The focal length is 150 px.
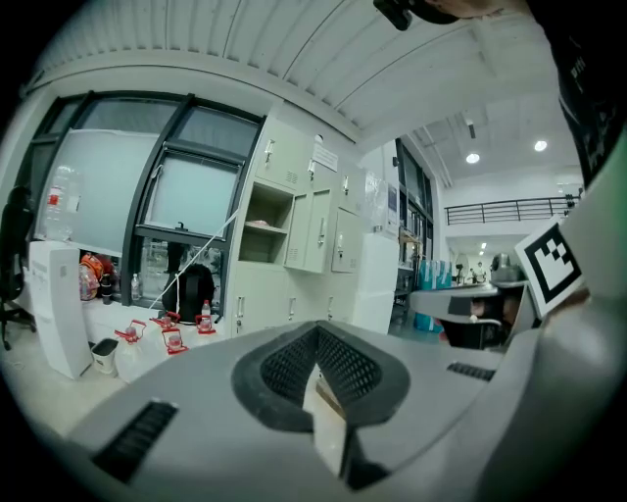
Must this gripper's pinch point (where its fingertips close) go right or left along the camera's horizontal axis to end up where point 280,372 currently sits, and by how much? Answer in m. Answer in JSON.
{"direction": "left", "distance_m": 0.026}

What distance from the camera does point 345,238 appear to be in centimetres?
105.2

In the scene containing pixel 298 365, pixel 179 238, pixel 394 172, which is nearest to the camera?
pixel 298 365

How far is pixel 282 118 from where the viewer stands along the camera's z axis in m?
1.223

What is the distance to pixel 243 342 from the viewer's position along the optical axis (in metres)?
0.072

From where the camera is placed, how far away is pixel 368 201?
4.288ft

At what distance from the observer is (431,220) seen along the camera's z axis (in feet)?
14.079

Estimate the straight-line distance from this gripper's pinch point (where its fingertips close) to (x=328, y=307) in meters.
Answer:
0.936

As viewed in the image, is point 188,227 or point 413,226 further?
point 413,226

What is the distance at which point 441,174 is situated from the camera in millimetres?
4013

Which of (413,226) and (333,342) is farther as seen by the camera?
(413,226)

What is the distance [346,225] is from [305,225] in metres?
0.414

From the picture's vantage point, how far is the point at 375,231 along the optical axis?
4.468ft

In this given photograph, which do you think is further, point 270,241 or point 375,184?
point 375,184

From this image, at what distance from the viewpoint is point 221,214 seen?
124.8cm

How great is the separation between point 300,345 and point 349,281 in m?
1.054

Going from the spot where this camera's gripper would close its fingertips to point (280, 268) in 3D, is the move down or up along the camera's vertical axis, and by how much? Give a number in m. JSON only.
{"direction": "down", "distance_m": 0.046}

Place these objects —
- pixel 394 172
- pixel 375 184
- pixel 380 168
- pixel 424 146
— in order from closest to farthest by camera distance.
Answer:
pixel 375 184, pixel 380 168, pixel 394 172, pixel 424 146

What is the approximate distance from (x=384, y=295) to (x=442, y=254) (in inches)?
188.43

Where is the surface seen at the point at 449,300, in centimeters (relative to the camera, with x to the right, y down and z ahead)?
(13.9, 5.2, 11.7)

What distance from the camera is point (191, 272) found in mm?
1029

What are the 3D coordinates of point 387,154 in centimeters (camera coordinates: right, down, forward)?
(137.7, -180.5, 233.6)

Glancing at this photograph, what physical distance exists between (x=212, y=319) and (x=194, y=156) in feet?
4.994

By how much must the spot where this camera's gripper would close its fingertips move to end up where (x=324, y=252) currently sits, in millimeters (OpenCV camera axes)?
(40, -42, 564)

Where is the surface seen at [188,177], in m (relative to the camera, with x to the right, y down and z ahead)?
(-1.177, -0.677, 1.055)

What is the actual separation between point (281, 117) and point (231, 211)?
43.88 inches

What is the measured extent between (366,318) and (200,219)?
67.02 inches
